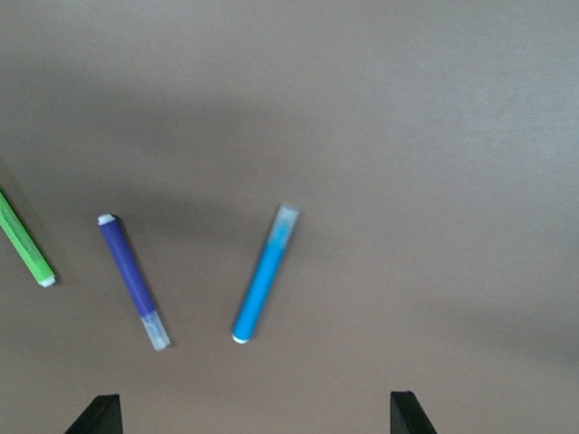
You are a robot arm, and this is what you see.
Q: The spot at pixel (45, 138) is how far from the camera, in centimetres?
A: approx. 39.3 centimetres
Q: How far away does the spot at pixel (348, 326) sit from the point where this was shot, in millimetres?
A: approx. 404 millimetres
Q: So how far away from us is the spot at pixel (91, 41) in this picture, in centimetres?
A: approx. 37.1 centimetres
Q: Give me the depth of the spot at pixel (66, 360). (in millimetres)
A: approx. 445 millimetres
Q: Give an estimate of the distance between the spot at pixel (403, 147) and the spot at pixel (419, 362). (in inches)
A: approx. 7.6 inches
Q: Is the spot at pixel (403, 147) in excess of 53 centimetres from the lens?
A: no
